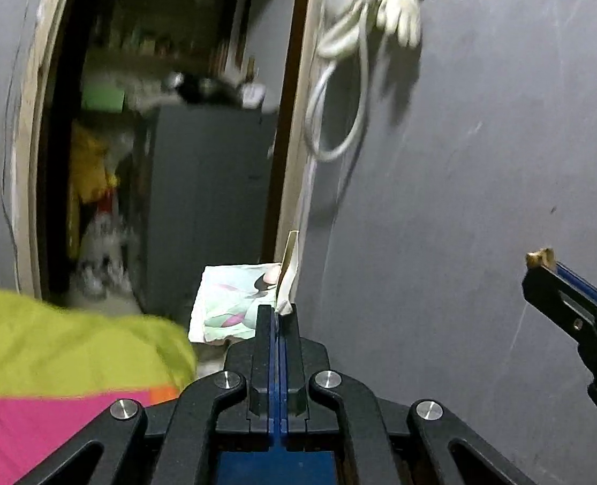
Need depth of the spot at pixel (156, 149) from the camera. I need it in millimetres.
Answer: 966 millimetres
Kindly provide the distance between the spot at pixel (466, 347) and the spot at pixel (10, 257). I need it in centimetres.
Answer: 100.3 centimetres
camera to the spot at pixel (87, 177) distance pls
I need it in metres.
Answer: 1.333 metres
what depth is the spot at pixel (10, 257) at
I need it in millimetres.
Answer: 532 millimetres
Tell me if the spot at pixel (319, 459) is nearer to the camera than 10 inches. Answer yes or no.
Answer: No
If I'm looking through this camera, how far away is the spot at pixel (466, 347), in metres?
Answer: 0.574 metres
